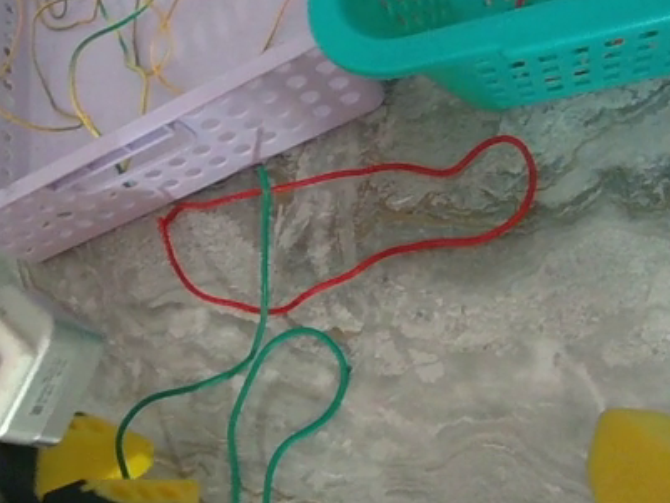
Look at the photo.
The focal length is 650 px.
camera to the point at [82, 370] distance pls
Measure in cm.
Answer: The camera is 21.1 cm from the point at [82, 370].
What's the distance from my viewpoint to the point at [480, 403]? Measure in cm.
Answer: The depth is 27.0 cm.
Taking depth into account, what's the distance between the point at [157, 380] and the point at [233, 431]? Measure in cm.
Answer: The distance is about 5.2 cm.
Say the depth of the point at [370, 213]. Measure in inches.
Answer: Somewhere near 12.3 in.
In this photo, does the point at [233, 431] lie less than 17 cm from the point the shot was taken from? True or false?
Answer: False.
